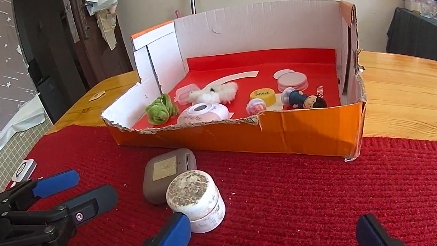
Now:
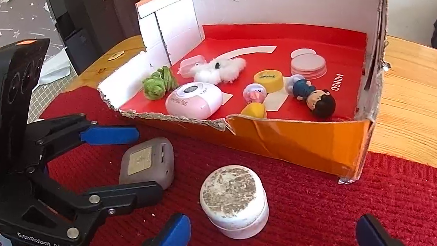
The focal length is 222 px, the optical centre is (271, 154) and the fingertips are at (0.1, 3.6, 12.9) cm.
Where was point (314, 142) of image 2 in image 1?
[325, 125]
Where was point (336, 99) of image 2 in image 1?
[326, 101]
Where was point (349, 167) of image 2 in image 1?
[351, 144]
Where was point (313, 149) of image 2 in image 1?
[324, 131]
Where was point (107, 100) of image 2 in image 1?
[117, 124]
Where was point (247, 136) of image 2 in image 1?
[270, 130]
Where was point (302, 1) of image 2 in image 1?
[277, 28]
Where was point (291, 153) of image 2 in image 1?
[305, 141]
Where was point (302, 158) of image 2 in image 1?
[313, 145]
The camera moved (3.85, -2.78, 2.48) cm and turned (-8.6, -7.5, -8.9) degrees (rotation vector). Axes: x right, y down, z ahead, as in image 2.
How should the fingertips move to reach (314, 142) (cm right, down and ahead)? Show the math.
Match in image 1: (325, 125)
Lens distortion: small
Without the rotation = (325, 125) rotated by (8.6, 7.5, 8.9) degrees = (366, 100)
Shift in x = 366 - 314 = 52 px
Pixels from centre = 366 - 271 = 95 px
Depth = (focal length * move right - pixels from centre * move ahead) / shift = (222 * 3.85 - 95 * 2.48) / 52 = (854.7 - 235.6) / 52 = 619.1 / 52 = 11.9 cm
Right of the camera = (x - centre x) * depth / focal length = (314 - 271) * 11.9 / 222 = 2.3 cm
Down from the camera = (y - centre y) * depth / focal length = (142 - 154) * 11.9 / 222 = -0.6 cm
From the fingertips = (right, down, depth) - fingertips = (2.3, -0.6, 11.9) - (0.1, 3.6, 12.9) = (2.2, -4.2, -1.0) cm
Between the fingers? no
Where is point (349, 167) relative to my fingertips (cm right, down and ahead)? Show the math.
Match in image 1: (351, 144)
Lens distortion: small
Without the rotation = (351, 144) rotated by (8.6, 7.5, 8.9) degrees = (390, 125)
Shift in y = 125 - 167 = -42 px
Pixels from centre = 125 - 154 = -29 px
Depth = (focal length * move down - pixels from centre * move ahead) / shift = (222 * (-2.78) - (-29) * 2.48) / (-42) = (-617.16 - (-71.92)) / (-42) = -545.24 / (-42) = 13.0 cm
Right of the camera = (x - centre x) * depth / focal length = (349 - 271) * 13.0 / 222 = 4.6 cm
Down from the camera = (y - centre y) * depth / focal length = (167 - 154) * 13.0 / 222 = 0.8 cm
From the fingertips = (right, down, depth) - fingertips = (4.6, 0.8, 13.0) - (0.1, 3.6, 12.9) = (4.5, -2.8, 0.1) cm
Between the fingers? no
